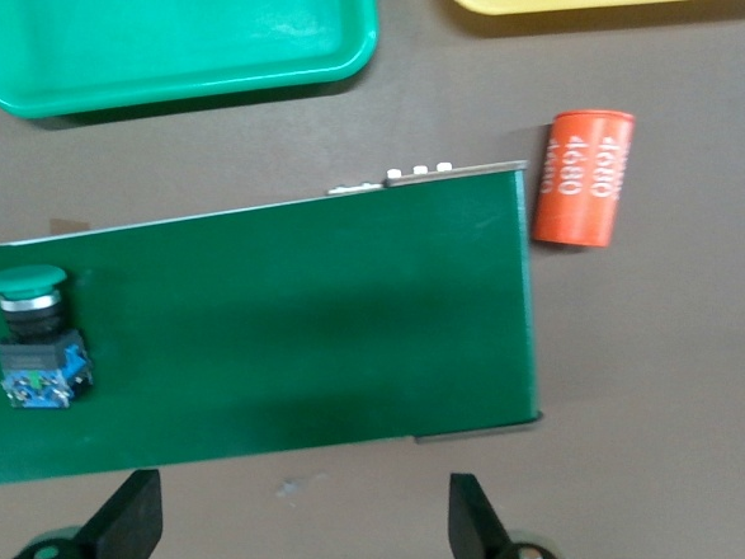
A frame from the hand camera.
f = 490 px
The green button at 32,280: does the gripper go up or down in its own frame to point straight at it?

up

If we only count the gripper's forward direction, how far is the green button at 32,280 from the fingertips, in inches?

about 4.6 in

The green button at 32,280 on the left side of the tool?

yep

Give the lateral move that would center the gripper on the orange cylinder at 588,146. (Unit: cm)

16.2 cm to the right

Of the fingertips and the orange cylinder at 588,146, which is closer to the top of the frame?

the orange cylinder at 588,146

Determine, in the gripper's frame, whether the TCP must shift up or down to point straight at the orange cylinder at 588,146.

up

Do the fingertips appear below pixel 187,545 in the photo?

nope

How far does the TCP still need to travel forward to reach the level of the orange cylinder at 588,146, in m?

about 0.149 m

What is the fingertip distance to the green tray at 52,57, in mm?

about 334 mm

